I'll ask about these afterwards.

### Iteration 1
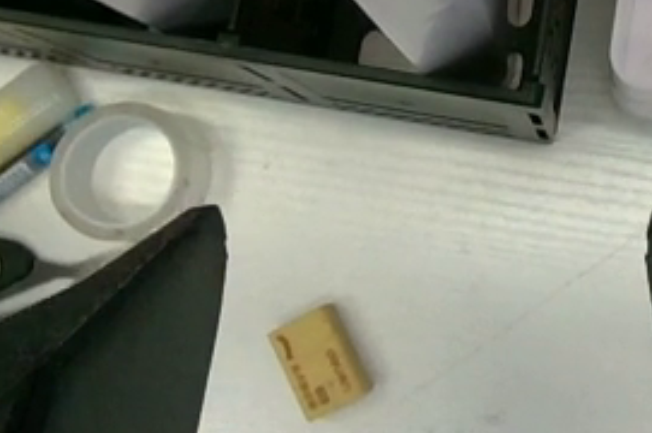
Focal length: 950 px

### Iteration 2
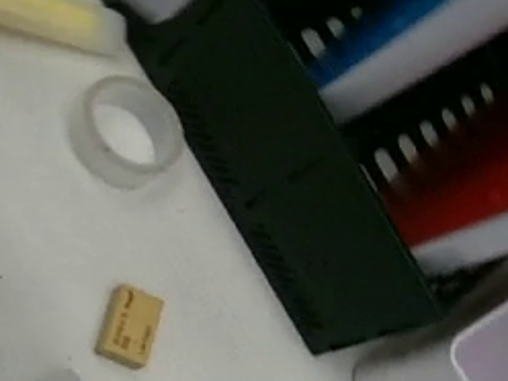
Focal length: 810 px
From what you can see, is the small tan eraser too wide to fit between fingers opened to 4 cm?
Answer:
No
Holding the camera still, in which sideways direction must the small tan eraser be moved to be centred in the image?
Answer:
right
